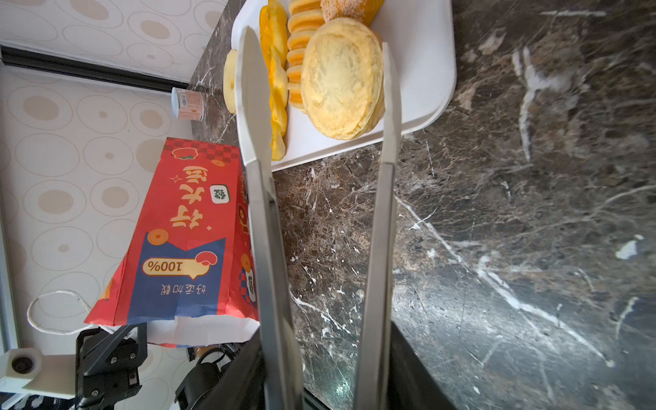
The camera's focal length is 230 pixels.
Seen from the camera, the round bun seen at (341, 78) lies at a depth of 20.1 cm.
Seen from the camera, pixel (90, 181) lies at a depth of 62.5 cm.
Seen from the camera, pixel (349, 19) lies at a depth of 18.8 cm.
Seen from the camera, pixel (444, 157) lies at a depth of 19.6 cm.
